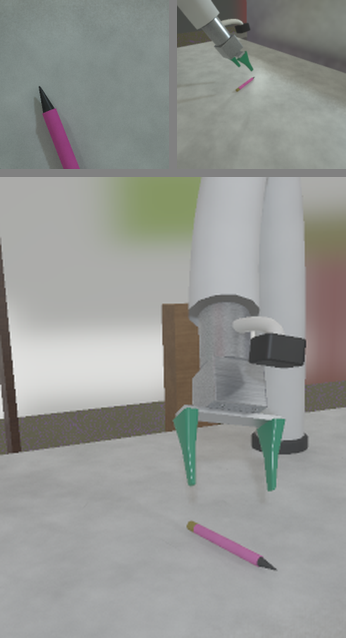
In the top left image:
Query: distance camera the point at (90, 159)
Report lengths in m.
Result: approximately 0.175 m
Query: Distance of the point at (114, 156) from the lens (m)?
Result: approximately 0.180 m
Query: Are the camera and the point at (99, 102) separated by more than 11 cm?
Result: yes
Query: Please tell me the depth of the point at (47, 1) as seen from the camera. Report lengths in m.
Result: approximately 0.193 m
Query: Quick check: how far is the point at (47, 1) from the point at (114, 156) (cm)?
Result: approximately 12.9 cm
